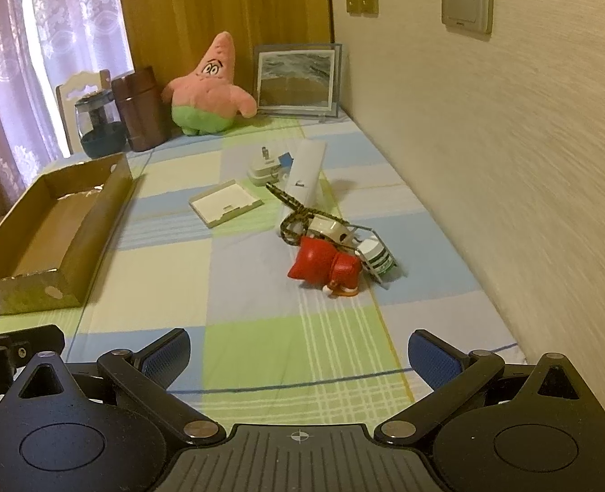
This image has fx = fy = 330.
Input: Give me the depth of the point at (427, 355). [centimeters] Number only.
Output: 11.0
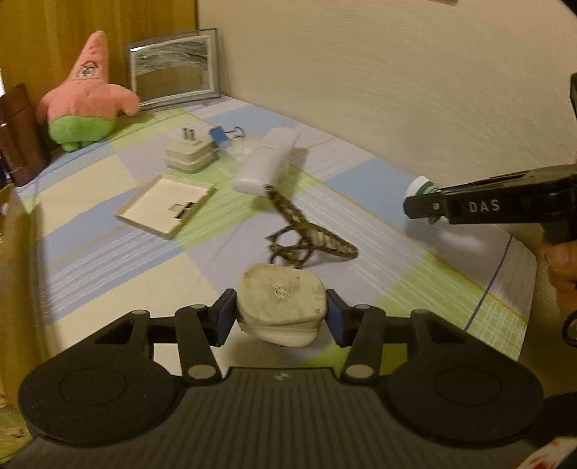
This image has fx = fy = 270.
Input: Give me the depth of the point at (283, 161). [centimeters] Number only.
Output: 27.2
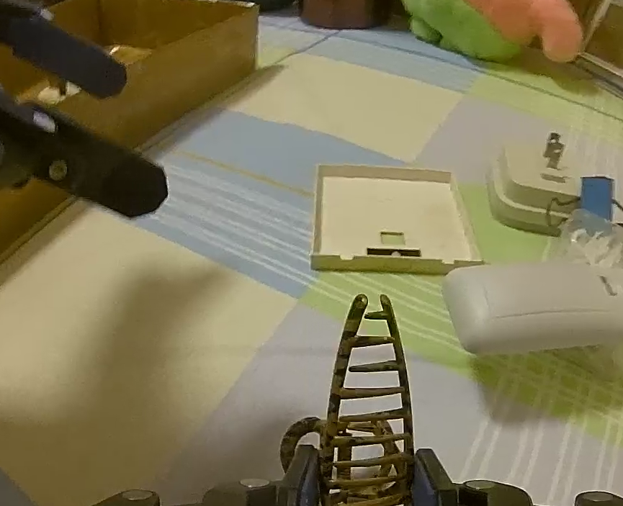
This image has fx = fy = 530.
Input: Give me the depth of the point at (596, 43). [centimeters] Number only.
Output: 48.5
